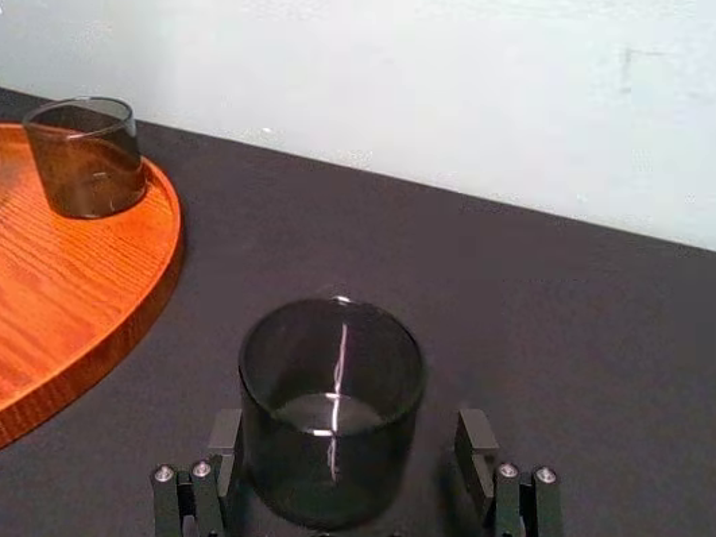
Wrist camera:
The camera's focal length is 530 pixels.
Point to the round orange-brown wooden tray, then give the depth in mm. Answer missing if you can't see it. Answer: (101, 300), 278 millimetres
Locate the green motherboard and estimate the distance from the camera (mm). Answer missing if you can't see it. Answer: missing
